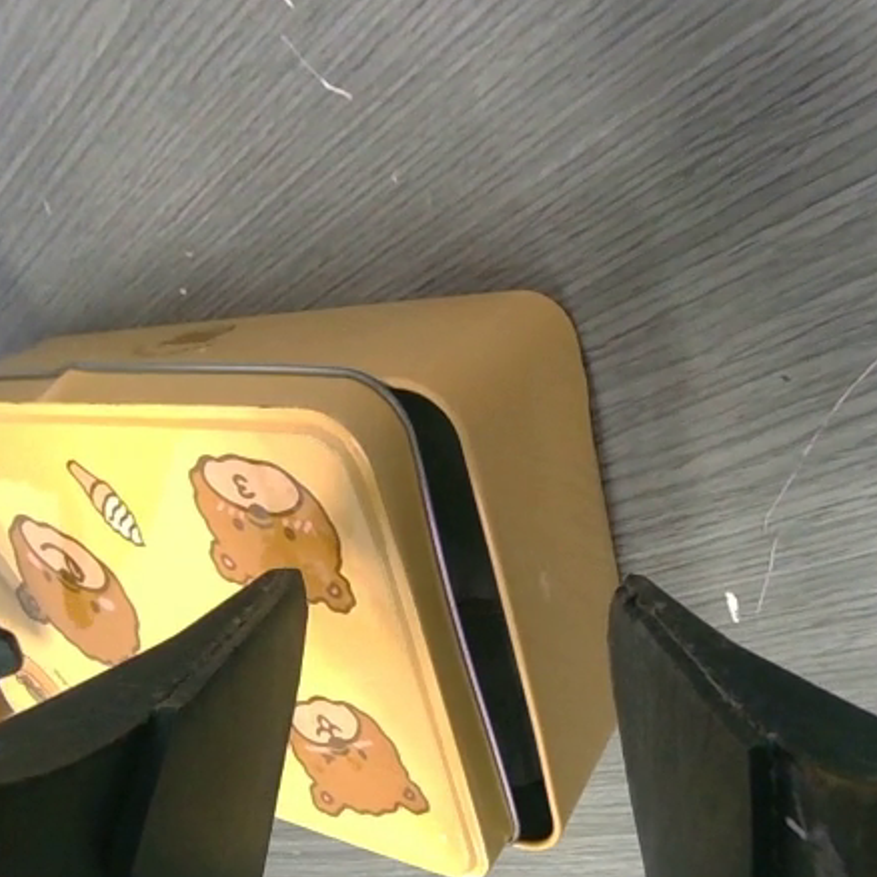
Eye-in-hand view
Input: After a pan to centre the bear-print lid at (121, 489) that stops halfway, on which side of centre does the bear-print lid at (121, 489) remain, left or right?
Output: Left.
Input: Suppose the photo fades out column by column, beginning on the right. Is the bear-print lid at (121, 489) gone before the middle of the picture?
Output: No.
